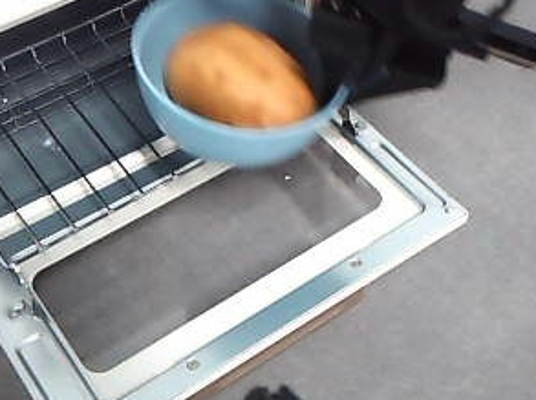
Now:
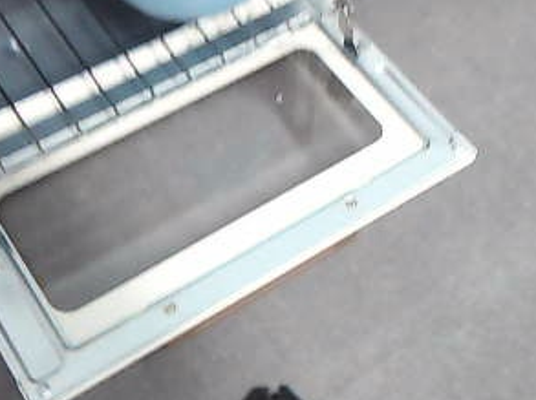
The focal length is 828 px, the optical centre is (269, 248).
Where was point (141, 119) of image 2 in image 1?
[163, 197]
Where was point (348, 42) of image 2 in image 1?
[346, 124]
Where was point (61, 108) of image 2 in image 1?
[93, 193]
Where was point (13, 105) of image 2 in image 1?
[51, 193]
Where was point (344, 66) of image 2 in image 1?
[346, 146]
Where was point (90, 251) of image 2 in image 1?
[120, 321]
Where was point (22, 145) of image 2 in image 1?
[59, 227]
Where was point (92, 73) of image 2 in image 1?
[121, 163]
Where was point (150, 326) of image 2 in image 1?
[176, 381]
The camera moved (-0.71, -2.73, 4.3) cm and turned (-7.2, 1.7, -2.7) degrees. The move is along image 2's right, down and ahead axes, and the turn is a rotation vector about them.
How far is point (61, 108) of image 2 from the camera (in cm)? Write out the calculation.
Match in image 1: (93, 193)
Lens distortion: small
Without the rotation = (93, 193) rotated by (7.2, -1.7, 2.7) degrees = (69, 77)
Disparity in y = 77 - 108 = -31 px
Pixels from centre = 77 - 248 = -171 px
Depth = (focal length * move down - pixels from centre * move ahead) / disparity = (828 * (-2.73) - (-171) * 4.3) / (-31) = (-2260.44 - (-735.3)) / (-31) = -1525.14 / (-31) = 49.2 cm
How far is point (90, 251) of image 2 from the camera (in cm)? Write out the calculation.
Match in image 1: (120, 321)
Lens distortion: small
Without the rotation = (120, 321) rotated by (7.2, -1.7, 2.7) degrees = (94, 209)
Disparity in y = 209 - 251 = -42 px
Pixels from centre = 209 - 248 = -39 px
Depth = (focal length * move down - pixels from centre * move ahead) / disparity = (828 * (-2.73) - (-39) * 4.3) / (-42) = (-2260.44 - (-167.7)) / (-42) = -2092.74 / (-42) = 49.8 cm
